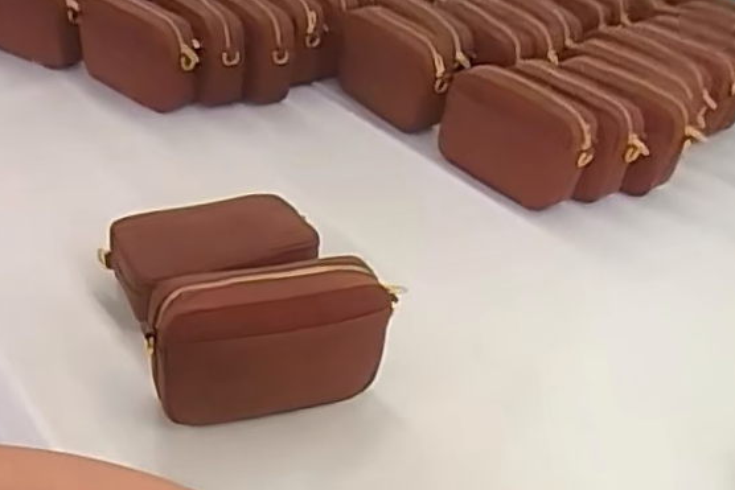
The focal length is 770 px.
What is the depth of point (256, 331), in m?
0.60
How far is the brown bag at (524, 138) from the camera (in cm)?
96.1
